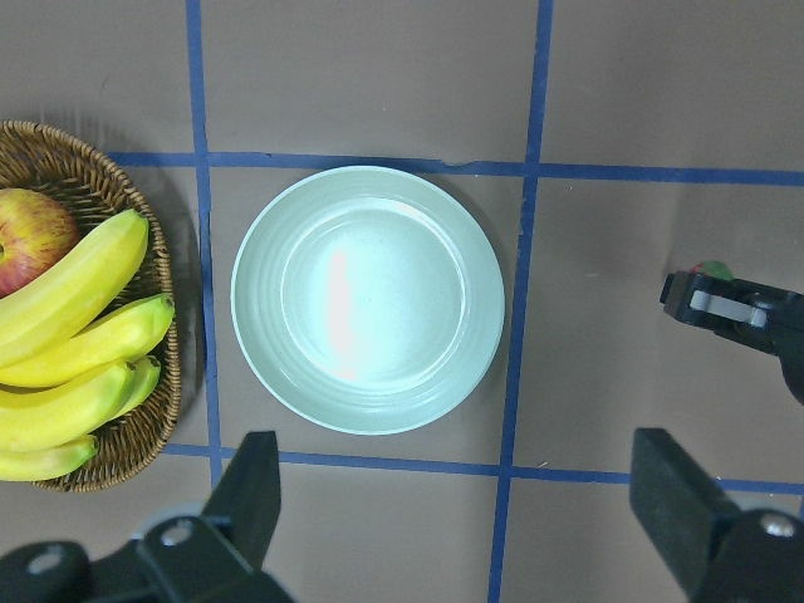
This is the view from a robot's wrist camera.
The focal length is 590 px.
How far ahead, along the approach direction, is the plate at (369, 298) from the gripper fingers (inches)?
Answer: 11.0 inches in the pointing direction.
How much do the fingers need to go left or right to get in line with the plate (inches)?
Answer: 1.9 inches to the left, approximately.
